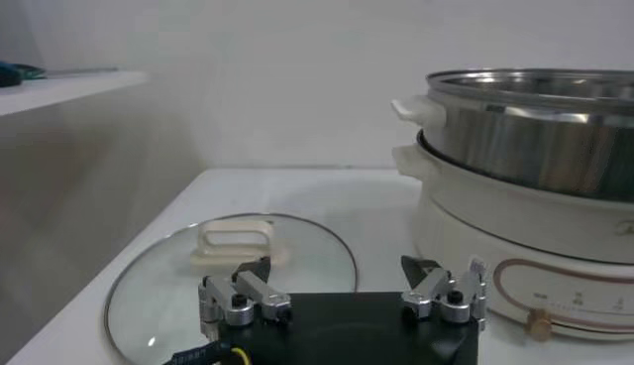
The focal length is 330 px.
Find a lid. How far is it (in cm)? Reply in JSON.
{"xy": [151, 314], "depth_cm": 33.5}
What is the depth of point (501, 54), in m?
0.616
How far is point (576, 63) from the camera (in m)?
0.618
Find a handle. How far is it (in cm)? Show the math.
Pixel: (417, 109)
Endpoints: (395, 111), (445, 111)
Apparent span = 445 - 395 = 50 px
True span ≈ 4.8 cm
Distance = focal length × true span / apparent span = 330 × 4.8 / 50 = 31.7 cm
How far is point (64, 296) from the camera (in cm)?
89.7
